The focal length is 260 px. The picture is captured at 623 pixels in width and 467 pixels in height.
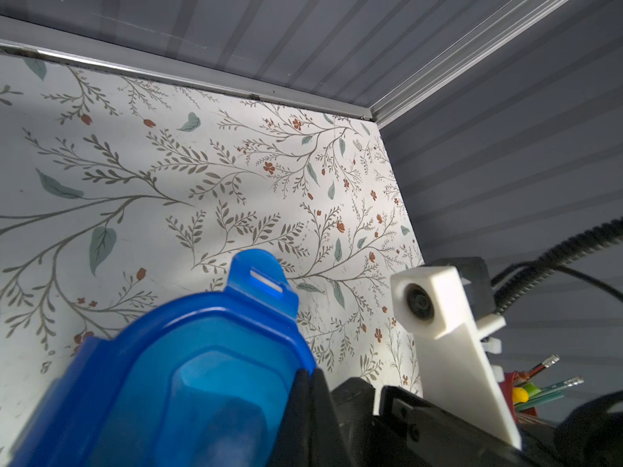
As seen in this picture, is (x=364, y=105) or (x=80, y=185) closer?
(x=80, y=185)

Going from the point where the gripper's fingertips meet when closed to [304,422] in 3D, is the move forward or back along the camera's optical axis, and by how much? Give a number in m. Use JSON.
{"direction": "back", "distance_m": 0.026}

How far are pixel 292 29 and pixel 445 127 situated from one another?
0.349 meters

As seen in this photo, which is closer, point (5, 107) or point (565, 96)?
point (5, 107)

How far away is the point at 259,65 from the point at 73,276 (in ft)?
0.975

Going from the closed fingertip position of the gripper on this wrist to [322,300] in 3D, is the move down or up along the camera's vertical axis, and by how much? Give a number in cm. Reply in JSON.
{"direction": "down", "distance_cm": 2.4}

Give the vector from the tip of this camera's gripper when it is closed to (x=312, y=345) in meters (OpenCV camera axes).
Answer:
(0.003, 0.064, 0.191)

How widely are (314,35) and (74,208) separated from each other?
1.000 feet

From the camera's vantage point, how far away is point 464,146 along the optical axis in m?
0.492

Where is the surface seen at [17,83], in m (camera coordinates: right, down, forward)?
(-0.201, -0.096, 0.173)

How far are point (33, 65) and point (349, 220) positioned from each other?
34.0cm

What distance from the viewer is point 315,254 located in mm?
324

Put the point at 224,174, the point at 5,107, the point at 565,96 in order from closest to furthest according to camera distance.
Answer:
the point at 5,107
the point at 224,174
the point at 565,96

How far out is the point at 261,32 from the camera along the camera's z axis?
0.289m

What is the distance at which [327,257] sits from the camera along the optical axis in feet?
1.102

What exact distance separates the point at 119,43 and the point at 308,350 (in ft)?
1.035

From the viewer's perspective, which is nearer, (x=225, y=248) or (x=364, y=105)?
(x=225, y=248)

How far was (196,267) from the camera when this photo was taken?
0.223 m

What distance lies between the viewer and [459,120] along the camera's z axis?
0.491 m

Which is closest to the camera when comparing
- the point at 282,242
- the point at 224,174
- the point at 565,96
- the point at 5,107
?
the point at 5,107

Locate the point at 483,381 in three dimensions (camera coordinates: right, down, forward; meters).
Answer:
(0.075, 0.061, 0.116)

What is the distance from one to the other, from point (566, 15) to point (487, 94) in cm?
11.9

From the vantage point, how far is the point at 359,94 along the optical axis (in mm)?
496

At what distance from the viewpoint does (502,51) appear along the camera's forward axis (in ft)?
1.428

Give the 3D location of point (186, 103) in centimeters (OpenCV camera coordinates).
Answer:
(-12.4, -12.0, 25.5)

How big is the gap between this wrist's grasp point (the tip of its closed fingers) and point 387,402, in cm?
9.5

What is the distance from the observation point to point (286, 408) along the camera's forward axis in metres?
0.074
